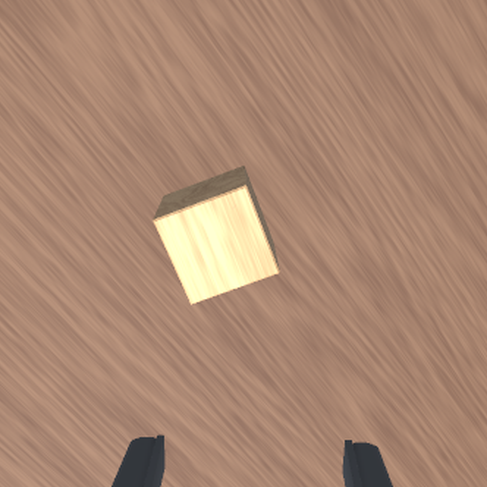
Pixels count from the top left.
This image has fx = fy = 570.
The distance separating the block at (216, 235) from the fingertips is 10.3 cm.
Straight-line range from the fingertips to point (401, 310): 16.1 cm.
